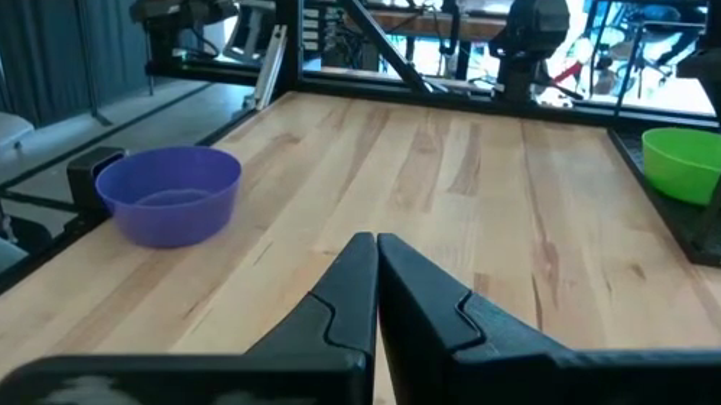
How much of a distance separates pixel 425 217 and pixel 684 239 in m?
0.23

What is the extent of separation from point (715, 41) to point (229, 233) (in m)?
0.51

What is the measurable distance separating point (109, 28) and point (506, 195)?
3.28 meters

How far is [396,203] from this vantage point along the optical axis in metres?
0.47

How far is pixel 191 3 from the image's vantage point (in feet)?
1.69

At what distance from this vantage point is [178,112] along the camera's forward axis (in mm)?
3123

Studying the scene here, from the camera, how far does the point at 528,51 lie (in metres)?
0.67

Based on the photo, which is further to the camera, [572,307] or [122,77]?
[122,77]

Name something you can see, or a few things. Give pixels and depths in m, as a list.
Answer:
- purple bowl (168,193): 0.445 m

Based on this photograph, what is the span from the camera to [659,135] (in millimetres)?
542

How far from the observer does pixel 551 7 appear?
64.2 cm

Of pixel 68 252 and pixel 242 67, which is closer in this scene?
pixel 68 252

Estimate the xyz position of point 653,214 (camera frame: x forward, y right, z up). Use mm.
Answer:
(470, 288, -12)

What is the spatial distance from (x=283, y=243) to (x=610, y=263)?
0.884 ft

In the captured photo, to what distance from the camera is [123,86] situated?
10.456 feet

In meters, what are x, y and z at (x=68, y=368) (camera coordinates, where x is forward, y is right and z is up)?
(0.034, -0.022, -0.012)

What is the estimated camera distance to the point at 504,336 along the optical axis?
0.210 feet

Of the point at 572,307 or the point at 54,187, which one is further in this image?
the point at 54,187
